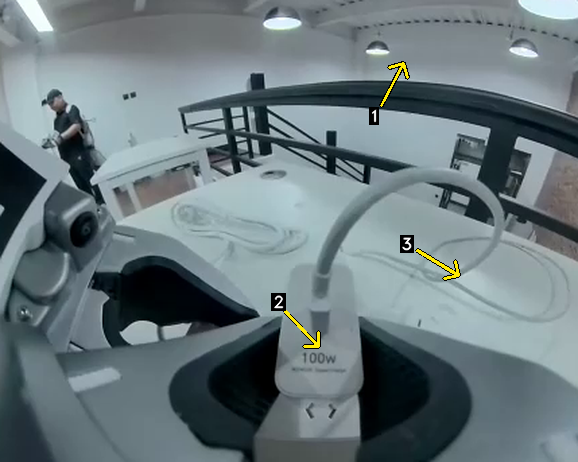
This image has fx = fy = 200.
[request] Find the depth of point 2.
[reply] Estimated at 0.09 m.
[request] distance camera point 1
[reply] Approximately 3.17 m.
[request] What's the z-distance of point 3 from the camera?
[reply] Around 0.18 m.
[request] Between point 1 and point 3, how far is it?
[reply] About 5.28 m, straight-line.
